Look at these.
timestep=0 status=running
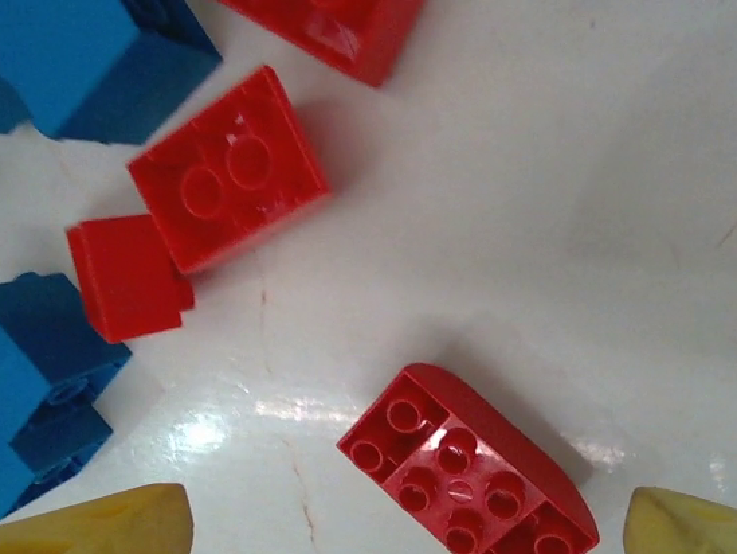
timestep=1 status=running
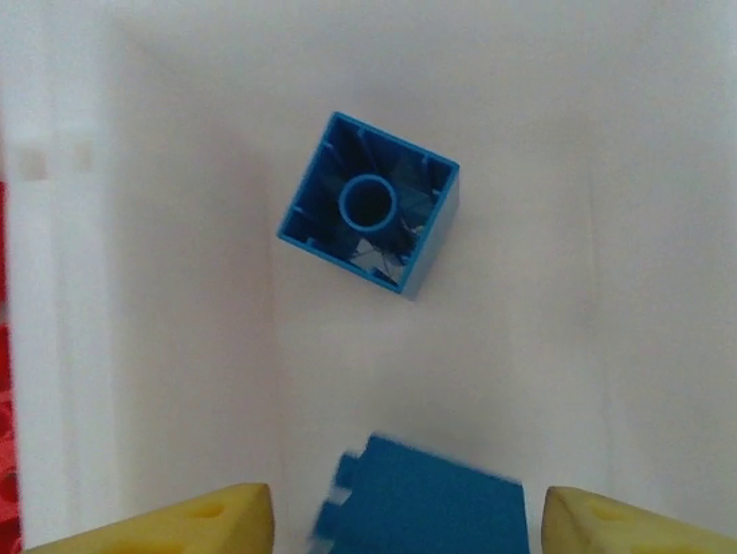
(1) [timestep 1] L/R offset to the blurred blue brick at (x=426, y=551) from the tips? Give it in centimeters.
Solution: 0.3cm to the right
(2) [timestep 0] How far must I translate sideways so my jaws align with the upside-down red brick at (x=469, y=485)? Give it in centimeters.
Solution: 1.5cm to the right
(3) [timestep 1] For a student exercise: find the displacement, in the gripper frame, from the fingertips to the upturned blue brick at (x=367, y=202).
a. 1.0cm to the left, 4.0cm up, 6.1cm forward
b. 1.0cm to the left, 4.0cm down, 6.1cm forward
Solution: a
